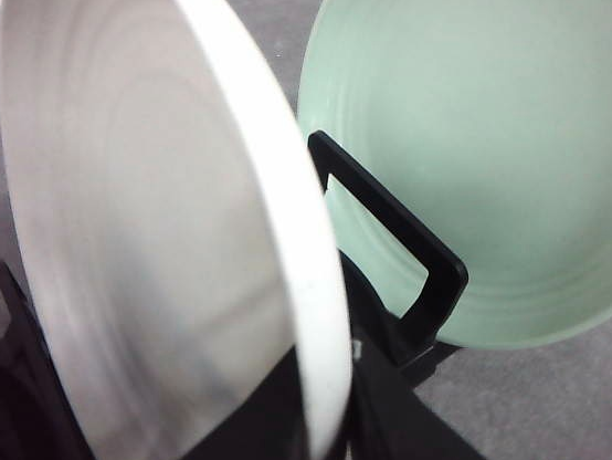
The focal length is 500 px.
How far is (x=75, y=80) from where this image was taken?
180mm

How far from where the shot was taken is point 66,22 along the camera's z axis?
161 millimetres

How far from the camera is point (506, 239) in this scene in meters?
0.23

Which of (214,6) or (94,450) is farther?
(94,450)

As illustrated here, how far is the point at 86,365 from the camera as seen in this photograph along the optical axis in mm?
214

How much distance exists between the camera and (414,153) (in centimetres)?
26.4

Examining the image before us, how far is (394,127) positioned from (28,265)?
0.628 ft

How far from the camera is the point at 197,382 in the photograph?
0.536ft

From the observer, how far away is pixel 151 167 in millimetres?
162

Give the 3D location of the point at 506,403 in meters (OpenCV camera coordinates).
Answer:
(0.100, 0.086, 0.247)

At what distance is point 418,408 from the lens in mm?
88

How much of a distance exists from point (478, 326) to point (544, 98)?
0.343 ft

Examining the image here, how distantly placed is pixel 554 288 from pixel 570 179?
46 mm

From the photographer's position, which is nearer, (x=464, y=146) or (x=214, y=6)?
(x=214, y=6)

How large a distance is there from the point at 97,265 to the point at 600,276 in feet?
0.67

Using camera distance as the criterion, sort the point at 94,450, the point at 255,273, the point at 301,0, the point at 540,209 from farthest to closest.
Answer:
the point at 301,0 → the point at 540,209 → the point at 94,450 → the point at 255,273

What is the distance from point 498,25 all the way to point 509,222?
0.09 metres

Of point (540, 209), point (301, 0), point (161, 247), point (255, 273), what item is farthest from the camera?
point (301, 0)

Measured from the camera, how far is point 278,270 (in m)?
0.13

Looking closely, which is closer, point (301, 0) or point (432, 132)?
point (432, 132)

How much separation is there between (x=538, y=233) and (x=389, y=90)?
11.2 centimetres

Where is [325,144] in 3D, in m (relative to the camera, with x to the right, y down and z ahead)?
(0.010, -0.042, 0.247)

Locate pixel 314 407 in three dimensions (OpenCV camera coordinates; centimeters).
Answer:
(0.1, 3.1, 8.8)
